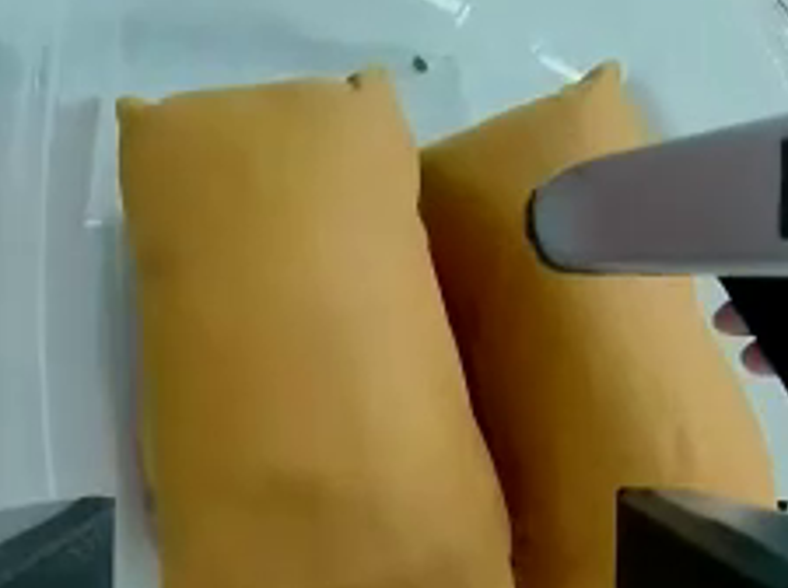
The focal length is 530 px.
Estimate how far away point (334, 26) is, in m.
0.537
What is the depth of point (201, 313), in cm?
24.2
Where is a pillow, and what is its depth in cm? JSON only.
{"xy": [334, 526], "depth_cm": 22.0}
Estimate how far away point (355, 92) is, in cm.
30.9
